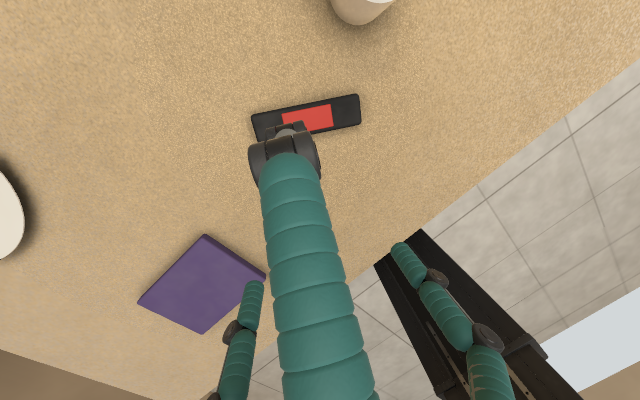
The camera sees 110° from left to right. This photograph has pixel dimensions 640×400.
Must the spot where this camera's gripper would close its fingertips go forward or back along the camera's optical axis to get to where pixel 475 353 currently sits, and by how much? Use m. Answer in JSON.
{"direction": "back", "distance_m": 0.065}

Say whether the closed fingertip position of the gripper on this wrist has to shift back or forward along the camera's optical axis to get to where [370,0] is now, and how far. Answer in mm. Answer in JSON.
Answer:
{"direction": "forward", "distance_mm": 74}

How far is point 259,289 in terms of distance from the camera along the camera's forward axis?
0.586ft

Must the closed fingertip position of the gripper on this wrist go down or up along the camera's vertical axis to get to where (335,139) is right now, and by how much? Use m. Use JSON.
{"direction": "up", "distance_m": 0.132}

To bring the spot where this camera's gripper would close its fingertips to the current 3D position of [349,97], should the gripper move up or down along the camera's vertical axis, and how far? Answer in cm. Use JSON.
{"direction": "up", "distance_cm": 18.9}

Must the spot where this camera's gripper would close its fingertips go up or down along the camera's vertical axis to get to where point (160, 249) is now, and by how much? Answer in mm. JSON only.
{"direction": "down", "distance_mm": 73}

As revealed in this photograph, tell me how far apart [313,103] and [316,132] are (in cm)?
4.5

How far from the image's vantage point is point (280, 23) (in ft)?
1.06

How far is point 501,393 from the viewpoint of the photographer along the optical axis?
0.295ft

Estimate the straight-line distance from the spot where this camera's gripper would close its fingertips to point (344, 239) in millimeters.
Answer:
324

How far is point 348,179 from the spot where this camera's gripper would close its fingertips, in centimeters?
27.3

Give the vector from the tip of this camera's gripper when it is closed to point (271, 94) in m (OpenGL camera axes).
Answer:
(-0.075, 0.193, -0.185)

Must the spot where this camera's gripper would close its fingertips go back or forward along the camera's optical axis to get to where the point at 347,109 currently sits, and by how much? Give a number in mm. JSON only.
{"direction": "forward", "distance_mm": 194}

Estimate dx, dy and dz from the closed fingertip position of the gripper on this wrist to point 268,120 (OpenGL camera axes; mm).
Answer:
(-80, 152, -187)

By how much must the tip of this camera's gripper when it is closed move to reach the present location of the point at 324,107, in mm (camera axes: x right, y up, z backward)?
(9, 172, -186)

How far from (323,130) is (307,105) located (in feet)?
0.15

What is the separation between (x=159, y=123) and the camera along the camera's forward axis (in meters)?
0.36

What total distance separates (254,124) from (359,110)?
172 mm

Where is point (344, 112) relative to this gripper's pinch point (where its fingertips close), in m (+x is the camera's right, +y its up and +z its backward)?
(0.042, 0.168, -0.195)

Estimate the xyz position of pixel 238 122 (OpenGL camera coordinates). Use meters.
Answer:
(-0.133, 0.127, -0.370)
